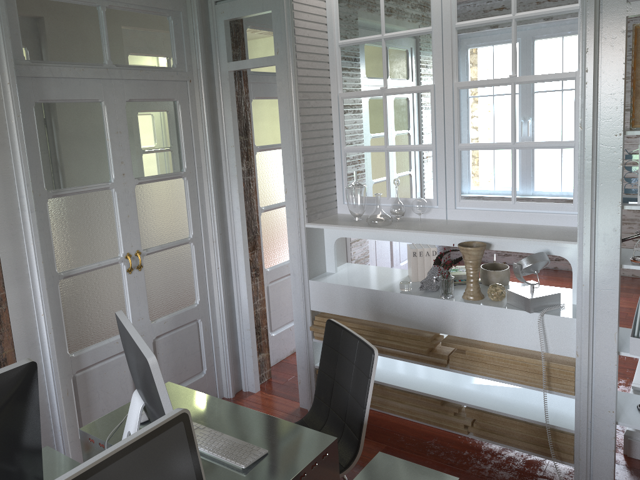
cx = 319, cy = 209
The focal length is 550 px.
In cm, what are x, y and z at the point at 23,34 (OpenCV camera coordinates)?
(-138, -81, 257)

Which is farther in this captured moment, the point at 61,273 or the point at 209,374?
the point at 209,374

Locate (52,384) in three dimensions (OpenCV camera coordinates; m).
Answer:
(-1.30, 0.85, 2.68)

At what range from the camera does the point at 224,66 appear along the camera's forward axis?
3427 mm

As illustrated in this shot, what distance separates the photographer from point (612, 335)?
240 centimetres

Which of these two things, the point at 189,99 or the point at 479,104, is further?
the point at 189,99

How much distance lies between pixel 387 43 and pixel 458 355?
1.76m

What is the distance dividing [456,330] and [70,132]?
2196 mm

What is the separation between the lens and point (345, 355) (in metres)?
2.33

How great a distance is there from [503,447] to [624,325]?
2334 millimetres

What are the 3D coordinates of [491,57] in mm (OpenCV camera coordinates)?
(883, -782, 2849)

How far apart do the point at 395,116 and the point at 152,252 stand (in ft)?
5.32

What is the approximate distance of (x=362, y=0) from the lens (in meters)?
3.21

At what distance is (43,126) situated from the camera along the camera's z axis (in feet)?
8.76

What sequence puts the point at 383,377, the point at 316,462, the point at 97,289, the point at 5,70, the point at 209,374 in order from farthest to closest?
the point at 209,374
the point at 383,377
the point at 97,289
the point at 5,70
the point at 316,462

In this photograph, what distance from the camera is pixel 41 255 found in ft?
8.57

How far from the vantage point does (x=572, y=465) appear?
2604 mm

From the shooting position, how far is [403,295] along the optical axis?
9.76 feet

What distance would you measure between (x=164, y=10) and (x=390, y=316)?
2.17 m

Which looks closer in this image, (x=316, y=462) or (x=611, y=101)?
(x=316, y=462)

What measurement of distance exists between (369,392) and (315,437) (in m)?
0.32

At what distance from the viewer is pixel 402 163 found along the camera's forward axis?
3241mm

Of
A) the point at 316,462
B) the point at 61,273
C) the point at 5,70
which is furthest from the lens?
the point at 61,273
